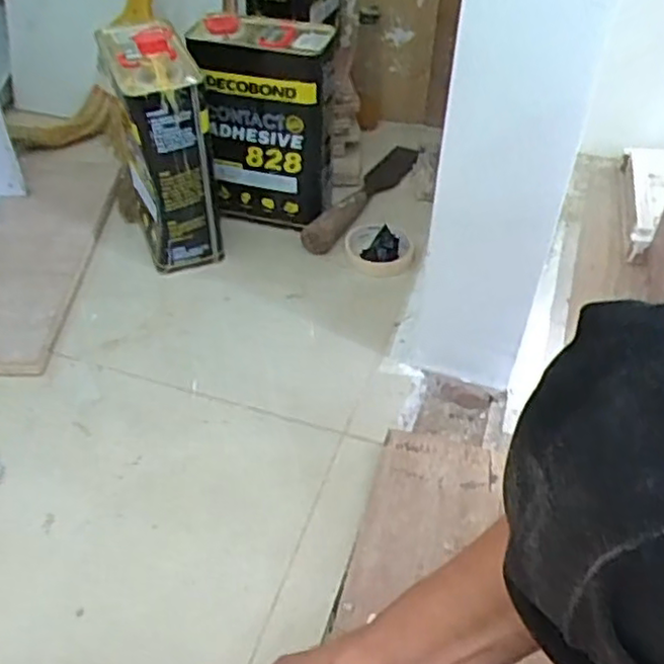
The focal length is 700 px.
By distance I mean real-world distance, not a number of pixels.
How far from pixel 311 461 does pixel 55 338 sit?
0.33m

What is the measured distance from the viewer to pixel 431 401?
30.93 inches

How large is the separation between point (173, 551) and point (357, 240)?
1.615 feet

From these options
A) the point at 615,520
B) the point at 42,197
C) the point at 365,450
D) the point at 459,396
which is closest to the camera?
the point at 615,520

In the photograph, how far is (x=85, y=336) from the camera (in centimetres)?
79.5

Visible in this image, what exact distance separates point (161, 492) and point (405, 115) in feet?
2.62

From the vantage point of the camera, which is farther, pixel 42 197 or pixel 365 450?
pixel 42 197

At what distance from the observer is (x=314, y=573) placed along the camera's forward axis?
0.60 m

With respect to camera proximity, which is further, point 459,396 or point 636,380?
point 459,396

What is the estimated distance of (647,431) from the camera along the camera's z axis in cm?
16.6

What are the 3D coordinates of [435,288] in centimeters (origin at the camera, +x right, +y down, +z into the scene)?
(10.2, -4.2, 69.0)

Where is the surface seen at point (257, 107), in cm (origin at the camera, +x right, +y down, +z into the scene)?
(-9.1, -27.5, 85.9)

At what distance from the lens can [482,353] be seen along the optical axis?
0.73m

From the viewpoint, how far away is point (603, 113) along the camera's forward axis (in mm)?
941

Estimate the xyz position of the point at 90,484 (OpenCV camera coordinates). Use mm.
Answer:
(-227, 143, 657)

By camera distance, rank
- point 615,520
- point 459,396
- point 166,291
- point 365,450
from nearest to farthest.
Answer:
point 615,520 < point 365,450 < point 459,396 < point 166,291

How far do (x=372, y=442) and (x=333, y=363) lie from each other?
0.12 metres

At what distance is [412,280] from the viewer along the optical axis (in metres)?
0.89

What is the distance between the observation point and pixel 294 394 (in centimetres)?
74.6

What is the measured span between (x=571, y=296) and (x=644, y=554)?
77.0cm

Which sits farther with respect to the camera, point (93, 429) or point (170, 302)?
point (170, 302)

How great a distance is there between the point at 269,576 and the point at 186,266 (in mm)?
428

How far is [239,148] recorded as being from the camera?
89.4 centimetres
